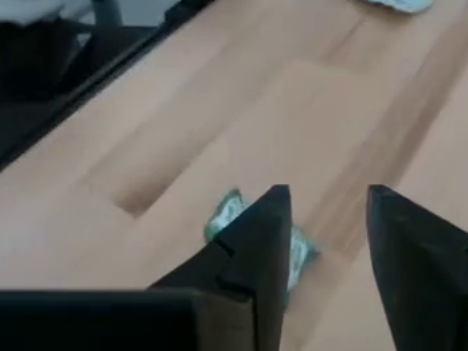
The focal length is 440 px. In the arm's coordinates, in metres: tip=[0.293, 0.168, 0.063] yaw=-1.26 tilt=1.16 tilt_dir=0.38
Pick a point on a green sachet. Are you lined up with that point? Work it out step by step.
Green sachet: at (301, 245)
Going straight down, the gripper lands at: (341, 314)
Gap right in the picture ≈ -0.014 m
Gap up in the picture ≈ 0.026 m
Picture right, in the arm's axes = (cos(yaw), sin(yaw)) = (cos(-1.26), sin(-1.26)) = (0.306, -0.952)
Picture up, in the arm's axes = (-sin(yaw), cos(yaw)) = (0.952, 0.306)
Move = gap right * picture right + gap up * picture up = -0.014 * (0.306, -0.952) + 0.026 * (0.952, 0.306) = (0.020, 0.021) m
Goal = tip + move = (0.293, 0.168) + (0.020, 0.021) = (0.313, 0.189) m
Distance to move = sqrt(0.020^2 + 0.021^2) = 0.029 m
Lined up (within 0.02 m)? 0.029 >= 0.02, so no
